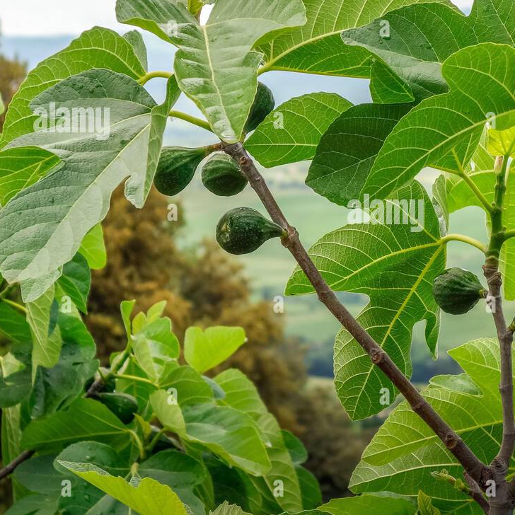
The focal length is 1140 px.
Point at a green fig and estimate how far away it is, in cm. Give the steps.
Pixel: (245, 230)
Edge pixels: (216, 233), (280, 227)
Span in pixels = √((280 − 216)² + (233 − 227)²) = 64 px
Actual span ≈ 4.7 cm
Distance = focal length × actual span / span in pixels = 1140 × 4.7 / 64 = 83.7 cm
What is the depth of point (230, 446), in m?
1.146
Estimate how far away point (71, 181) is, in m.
0.754
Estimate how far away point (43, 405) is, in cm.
121.1
